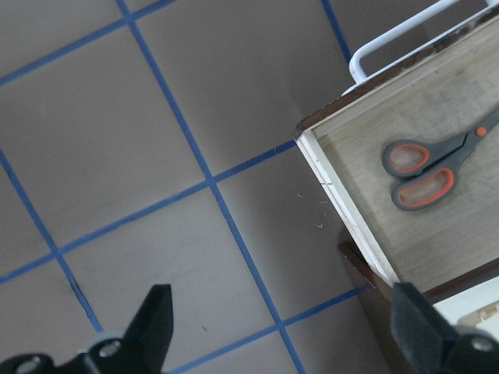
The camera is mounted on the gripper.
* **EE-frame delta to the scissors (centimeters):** 18 right / 6 up / 23 forward
